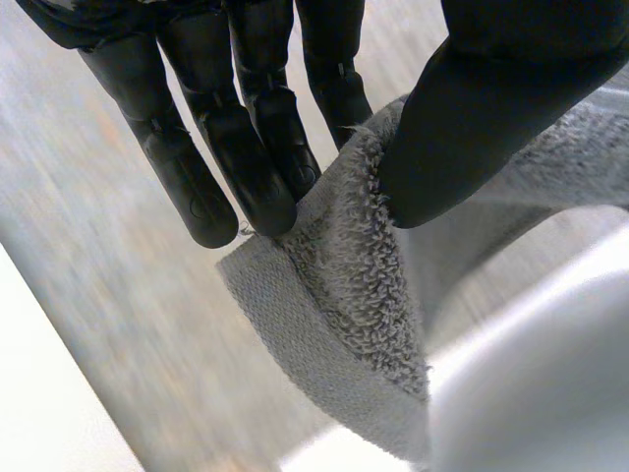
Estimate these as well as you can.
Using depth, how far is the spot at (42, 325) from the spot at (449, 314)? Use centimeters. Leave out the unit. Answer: 62.5
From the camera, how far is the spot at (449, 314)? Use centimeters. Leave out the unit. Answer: 63.3
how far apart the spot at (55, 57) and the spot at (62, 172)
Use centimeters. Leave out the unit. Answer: 18.0
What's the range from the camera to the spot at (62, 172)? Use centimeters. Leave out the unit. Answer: 58.8
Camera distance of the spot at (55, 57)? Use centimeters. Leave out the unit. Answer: 59.2
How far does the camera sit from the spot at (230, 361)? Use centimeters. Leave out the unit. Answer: 60.1
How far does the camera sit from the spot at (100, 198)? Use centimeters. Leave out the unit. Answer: 59.2
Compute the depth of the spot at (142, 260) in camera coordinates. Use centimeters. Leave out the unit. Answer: 59.5
